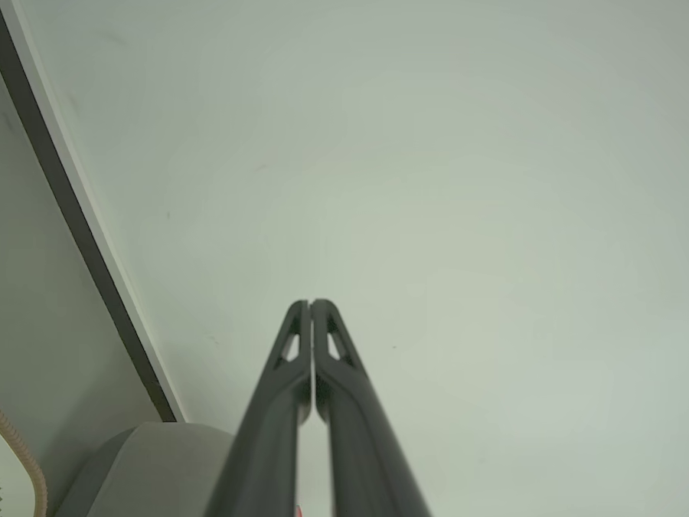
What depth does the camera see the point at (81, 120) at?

56.0 centimetres

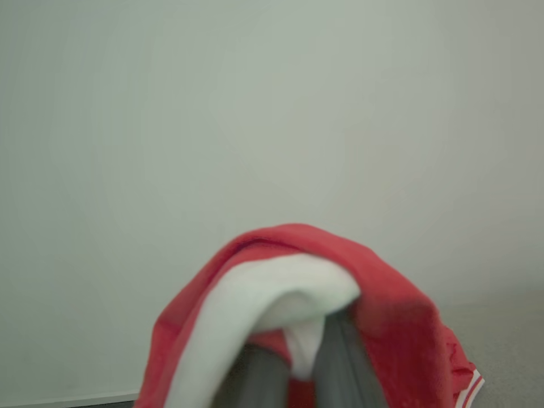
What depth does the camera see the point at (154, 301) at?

70.8 centimetres

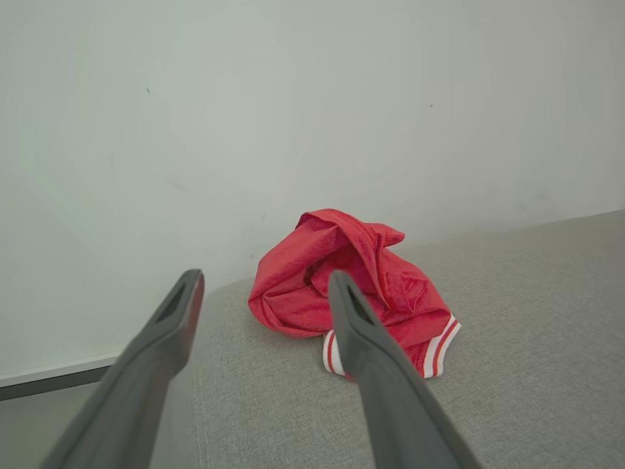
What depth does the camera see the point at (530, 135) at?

83.2 centimetres

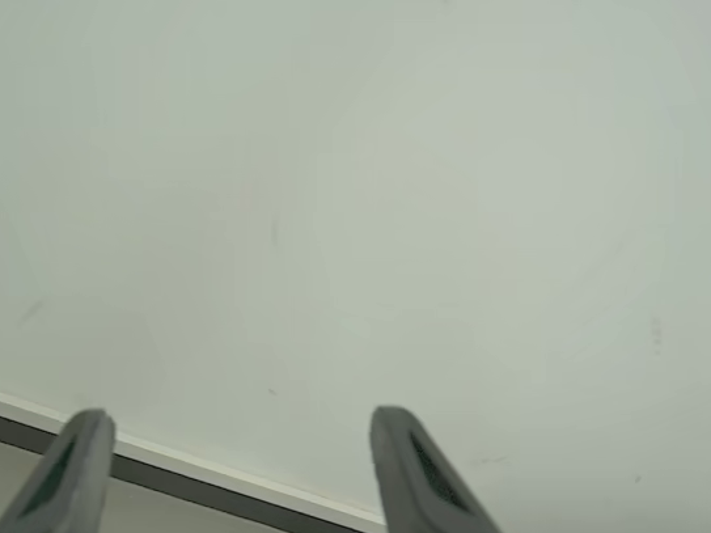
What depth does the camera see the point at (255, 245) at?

65.4 centimetres

